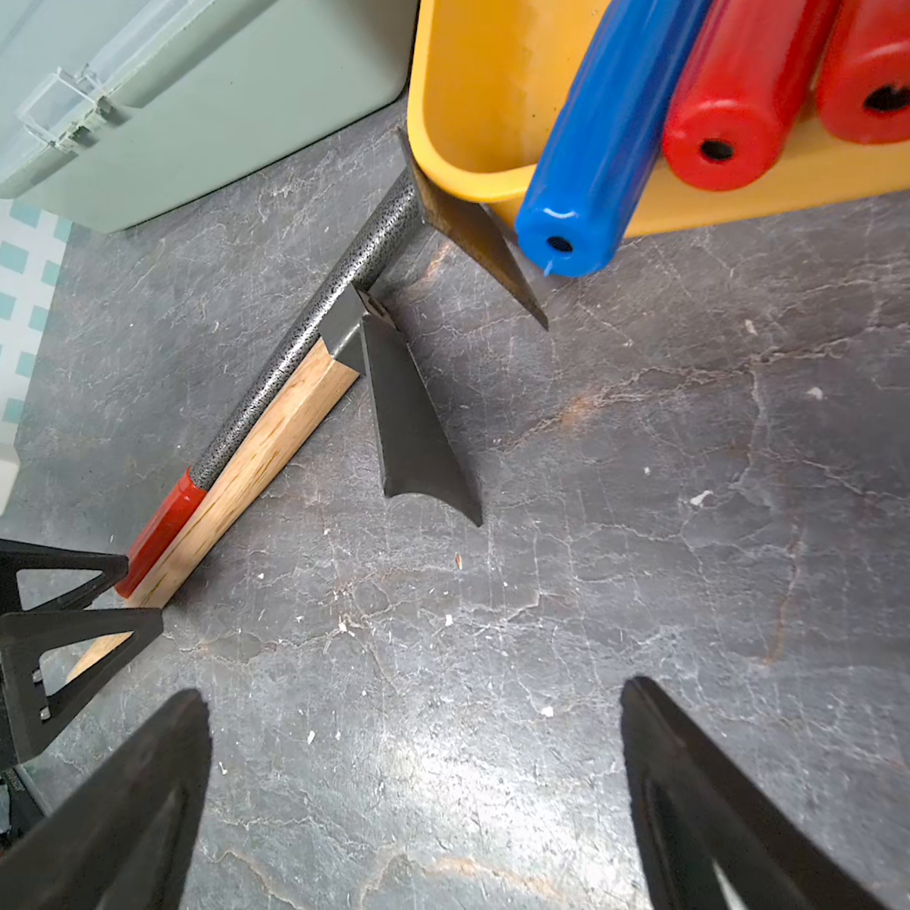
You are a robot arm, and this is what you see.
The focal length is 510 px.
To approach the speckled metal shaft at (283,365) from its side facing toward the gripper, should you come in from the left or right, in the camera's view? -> right
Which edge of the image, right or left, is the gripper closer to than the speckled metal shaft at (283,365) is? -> right
